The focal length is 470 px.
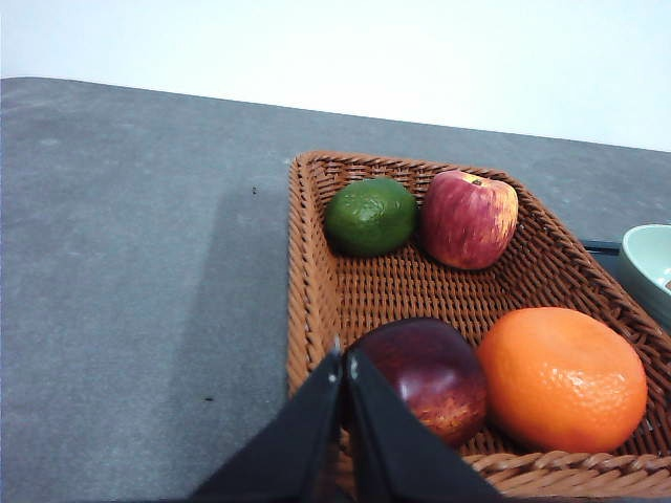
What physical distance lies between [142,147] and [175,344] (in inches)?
12.02

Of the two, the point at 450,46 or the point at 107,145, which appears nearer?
the point at 107,145

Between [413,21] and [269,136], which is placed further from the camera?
[413,21]

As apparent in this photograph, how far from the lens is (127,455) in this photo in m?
0.220

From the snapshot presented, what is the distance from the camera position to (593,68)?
0.707m

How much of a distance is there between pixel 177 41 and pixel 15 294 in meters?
0.463

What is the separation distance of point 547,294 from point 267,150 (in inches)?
14.00

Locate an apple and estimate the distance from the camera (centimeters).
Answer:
[468, 218], 33.4 centimeters

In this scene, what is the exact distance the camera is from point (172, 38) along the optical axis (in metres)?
0.637

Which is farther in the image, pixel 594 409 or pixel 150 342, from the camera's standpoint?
pixel 150 342

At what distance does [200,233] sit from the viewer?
386 millimetres

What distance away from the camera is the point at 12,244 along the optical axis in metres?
0.336

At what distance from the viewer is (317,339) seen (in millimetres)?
208

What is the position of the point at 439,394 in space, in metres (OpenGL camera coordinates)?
(0.037, -0.058, -0.194)

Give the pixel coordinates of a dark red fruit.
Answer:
(424, 377)

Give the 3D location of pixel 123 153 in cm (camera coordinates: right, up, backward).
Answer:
(-23.1, 9.9, -48.9)

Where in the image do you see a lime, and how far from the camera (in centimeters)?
(370, 216), 33.6 centimeters

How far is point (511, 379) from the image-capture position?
0.716ft

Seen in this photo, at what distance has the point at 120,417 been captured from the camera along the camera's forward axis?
23.6cm

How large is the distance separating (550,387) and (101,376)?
22.5cm
